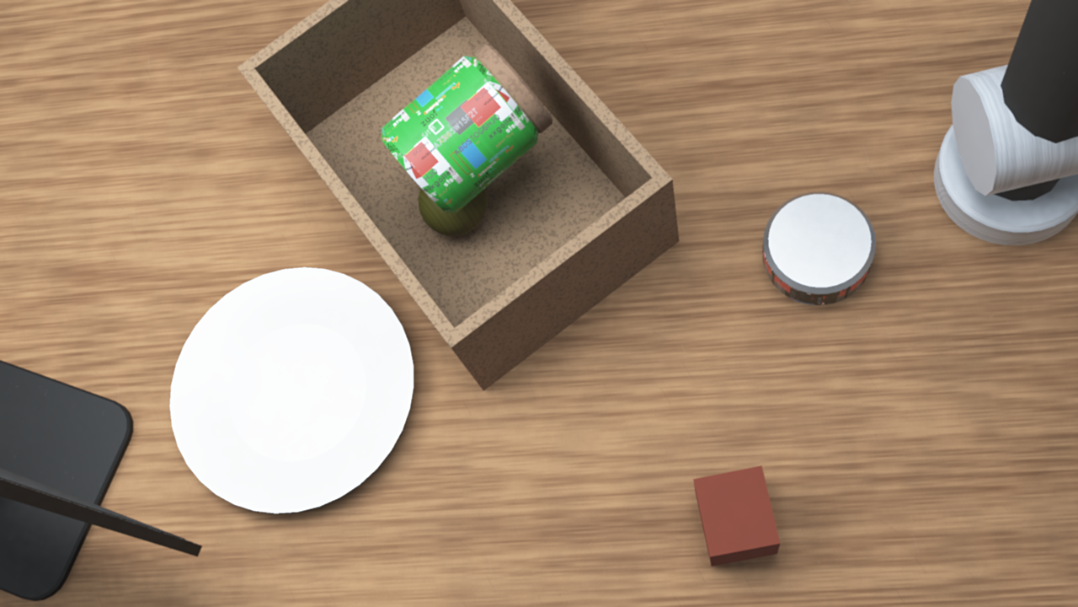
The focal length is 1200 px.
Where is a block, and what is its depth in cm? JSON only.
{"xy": [737, 516], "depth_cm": 84.5}
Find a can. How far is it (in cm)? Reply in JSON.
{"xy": [818, 248], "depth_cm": 92.2}
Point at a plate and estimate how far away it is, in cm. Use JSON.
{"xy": [291, 390], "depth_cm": 98.2}
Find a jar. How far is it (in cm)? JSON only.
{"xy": [466, 128], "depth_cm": 87.6}
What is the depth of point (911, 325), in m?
0.927
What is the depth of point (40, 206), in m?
1.081
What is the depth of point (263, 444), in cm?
97.1
